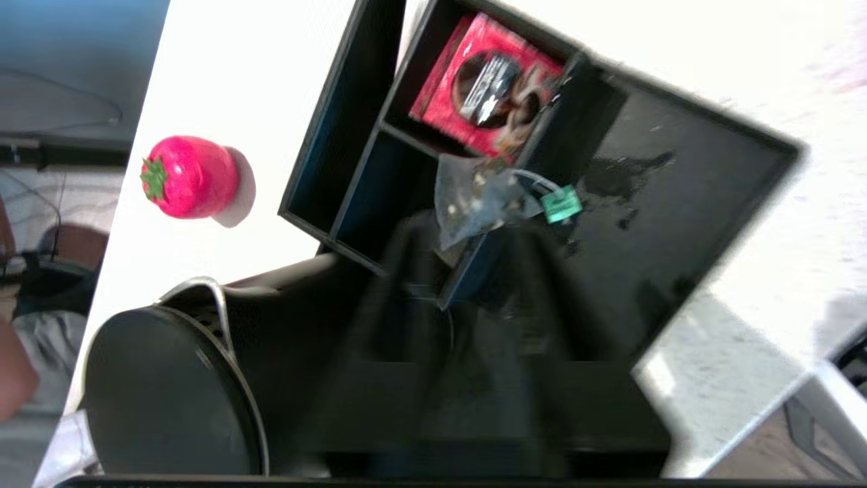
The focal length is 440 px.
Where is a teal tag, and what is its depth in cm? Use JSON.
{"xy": [561, 204], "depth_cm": 28.8}
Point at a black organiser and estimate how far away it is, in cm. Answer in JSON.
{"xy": [675, 170], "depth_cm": 25.8}
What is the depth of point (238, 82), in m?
0.40
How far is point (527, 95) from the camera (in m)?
0.26
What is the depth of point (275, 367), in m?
0.20
